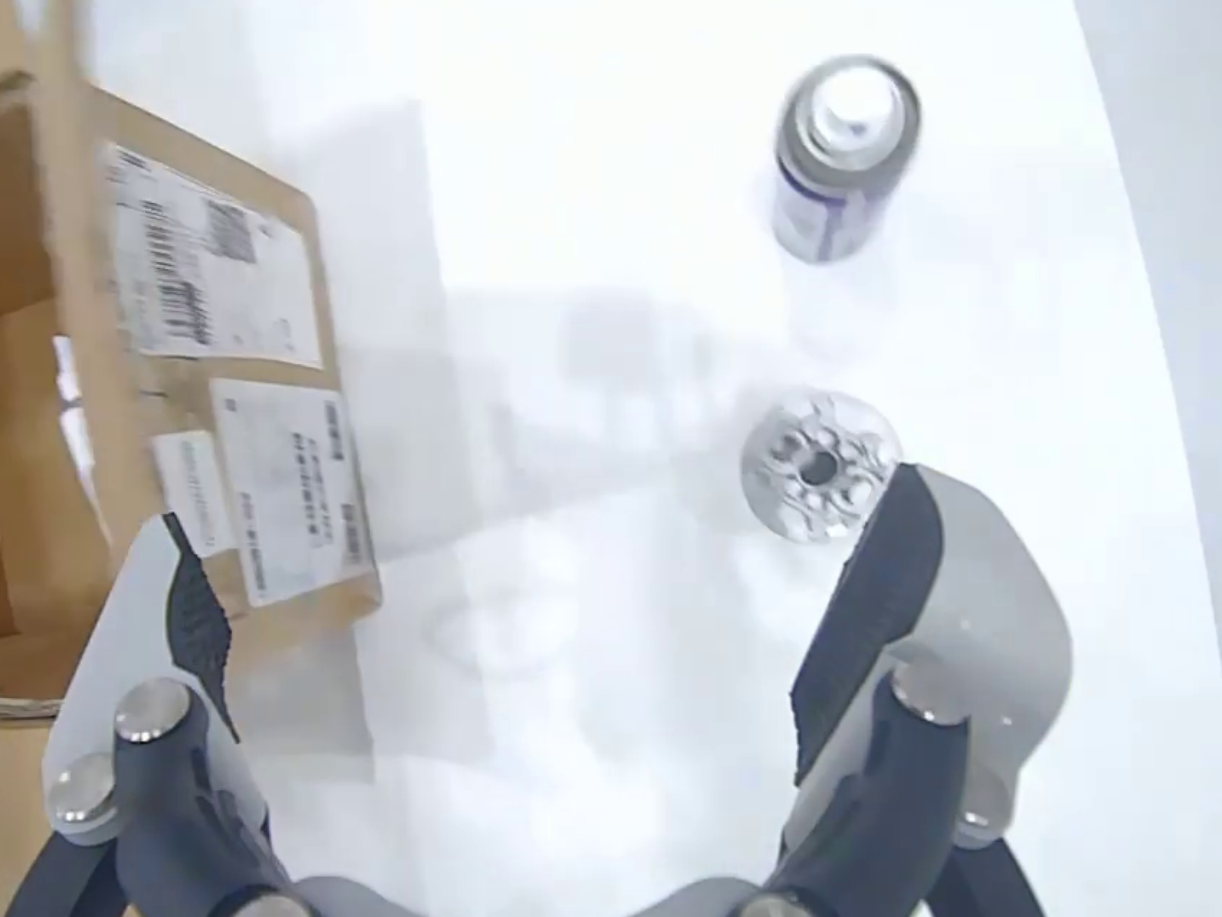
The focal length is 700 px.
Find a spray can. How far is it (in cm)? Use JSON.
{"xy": [848, 125], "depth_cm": 20.8}
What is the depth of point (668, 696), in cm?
34.1
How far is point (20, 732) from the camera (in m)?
0.247
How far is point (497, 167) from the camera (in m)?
0.354
